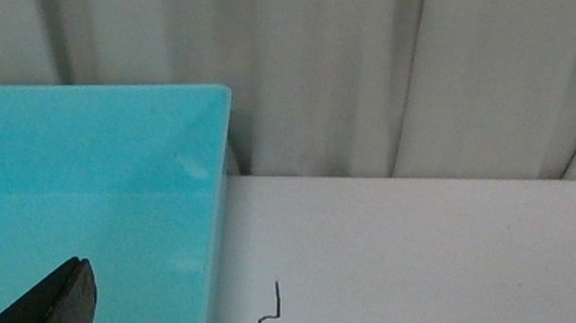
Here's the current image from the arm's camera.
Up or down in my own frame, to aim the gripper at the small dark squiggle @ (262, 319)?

down

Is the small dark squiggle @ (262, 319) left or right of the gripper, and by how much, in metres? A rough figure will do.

0.02 m left

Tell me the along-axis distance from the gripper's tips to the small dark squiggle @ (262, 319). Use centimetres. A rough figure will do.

23 cm

